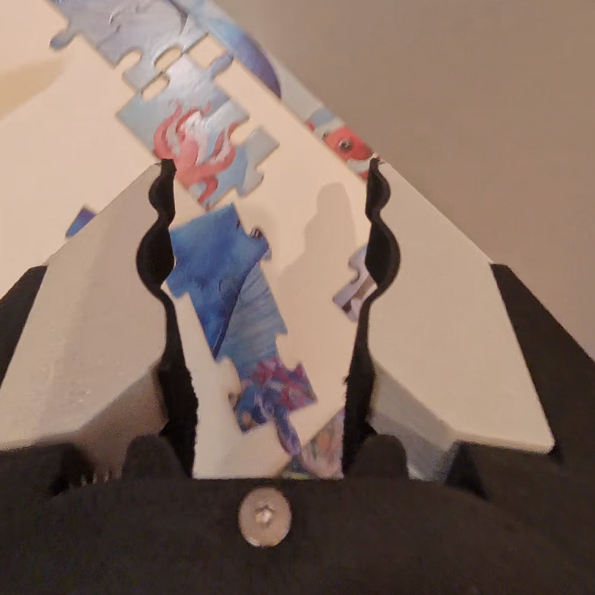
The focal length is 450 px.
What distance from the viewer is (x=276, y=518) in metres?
0.059

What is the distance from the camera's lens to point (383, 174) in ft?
0.391

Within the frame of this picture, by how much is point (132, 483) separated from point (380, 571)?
0.093ft

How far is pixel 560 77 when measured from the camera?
0.203 metres

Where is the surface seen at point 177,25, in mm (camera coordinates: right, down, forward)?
(-61, -138, 200)

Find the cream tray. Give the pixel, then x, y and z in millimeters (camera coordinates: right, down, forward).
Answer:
(37, 129), at (-128, -83, 200)

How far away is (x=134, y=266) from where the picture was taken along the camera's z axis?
8.8 centimetres

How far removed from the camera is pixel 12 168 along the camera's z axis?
0.655 ft

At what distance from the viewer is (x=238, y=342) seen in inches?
7.95

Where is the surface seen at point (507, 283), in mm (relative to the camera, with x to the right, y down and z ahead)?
(40, -4, 91)

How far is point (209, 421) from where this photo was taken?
0.202 meters

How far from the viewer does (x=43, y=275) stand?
85mm
